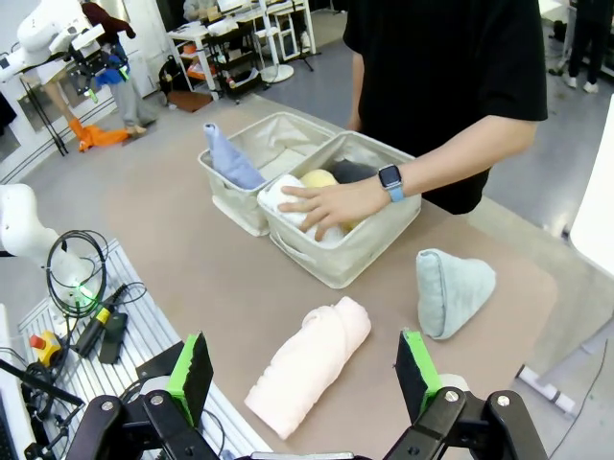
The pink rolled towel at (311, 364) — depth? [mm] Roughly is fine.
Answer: 499
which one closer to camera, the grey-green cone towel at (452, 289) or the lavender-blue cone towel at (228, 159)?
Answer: grey-green cone towel
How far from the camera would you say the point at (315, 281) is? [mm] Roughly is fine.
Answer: 682
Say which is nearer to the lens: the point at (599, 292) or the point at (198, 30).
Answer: point at (599, 292)
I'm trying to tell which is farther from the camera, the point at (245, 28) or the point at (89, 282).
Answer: point at (245, 28)
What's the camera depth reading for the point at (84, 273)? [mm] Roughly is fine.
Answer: 887
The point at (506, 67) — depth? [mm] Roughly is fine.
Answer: 460
